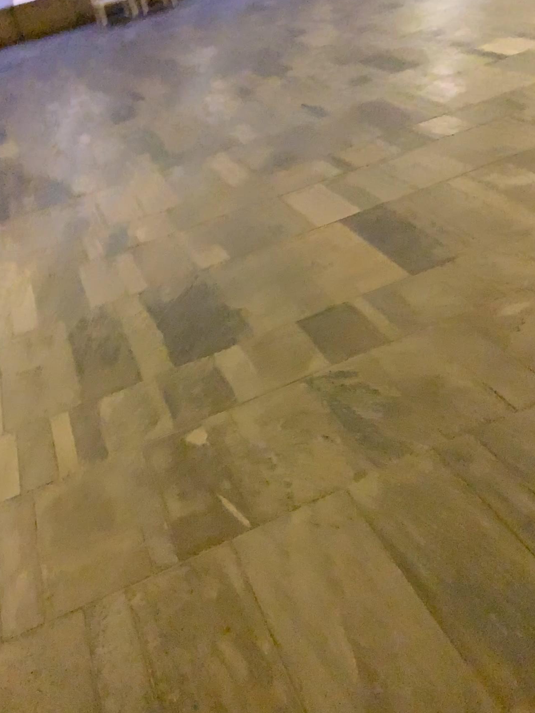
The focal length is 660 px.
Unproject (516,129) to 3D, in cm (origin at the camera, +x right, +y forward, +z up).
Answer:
(123, 327, 112)

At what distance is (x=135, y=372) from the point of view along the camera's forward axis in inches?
86.7

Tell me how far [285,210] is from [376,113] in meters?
1.32

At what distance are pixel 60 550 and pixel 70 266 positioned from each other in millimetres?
1668

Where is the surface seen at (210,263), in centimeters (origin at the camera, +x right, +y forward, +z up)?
(-24, 275, 39)

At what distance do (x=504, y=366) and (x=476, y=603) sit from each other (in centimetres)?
75

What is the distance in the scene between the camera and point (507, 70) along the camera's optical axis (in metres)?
4.12

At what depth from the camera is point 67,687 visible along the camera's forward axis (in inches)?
53.3

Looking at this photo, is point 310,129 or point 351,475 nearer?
point 351,475

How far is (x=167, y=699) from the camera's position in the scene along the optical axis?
128cm

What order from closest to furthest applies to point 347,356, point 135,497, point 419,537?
point 419,537 → point 135,497 → point 347,356

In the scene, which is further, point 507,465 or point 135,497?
point 135,497

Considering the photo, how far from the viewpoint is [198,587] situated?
147 centimetres

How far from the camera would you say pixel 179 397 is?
6.73 feet

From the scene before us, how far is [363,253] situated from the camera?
8.38 feet

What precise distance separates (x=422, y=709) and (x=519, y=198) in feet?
6.80

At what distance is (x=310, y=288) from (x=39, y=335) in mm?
1055

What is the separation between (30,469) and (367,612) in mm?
1082

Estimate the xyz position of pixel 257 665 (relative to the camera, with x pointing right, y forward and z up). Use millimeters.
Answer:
(-19, 1296, -602)

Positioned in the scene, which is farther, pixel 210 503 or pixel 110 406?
pixel 110 406

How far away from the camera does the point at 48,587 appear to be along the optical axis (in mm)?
1557

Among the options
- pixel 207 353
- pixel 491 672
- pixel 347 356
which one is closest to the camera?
pixel 491 672

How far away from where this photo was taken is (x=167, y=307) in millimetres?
2528
